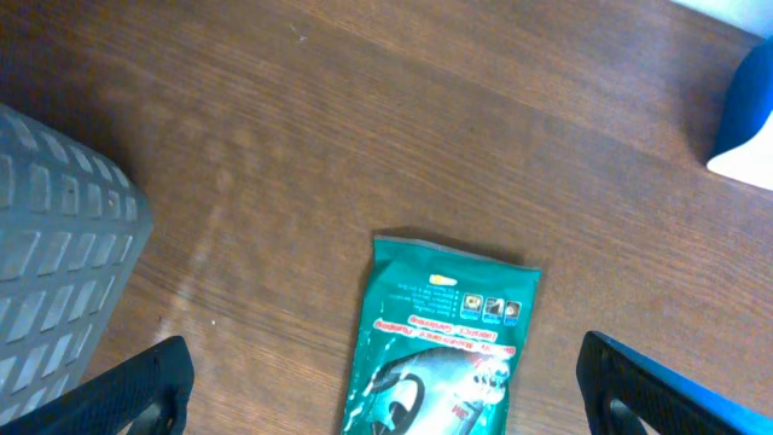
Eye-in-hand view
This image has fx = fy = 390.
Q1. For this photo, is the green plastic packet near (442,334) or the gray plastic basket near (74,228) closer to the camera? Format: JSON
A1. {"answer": "gray plastic basket"}

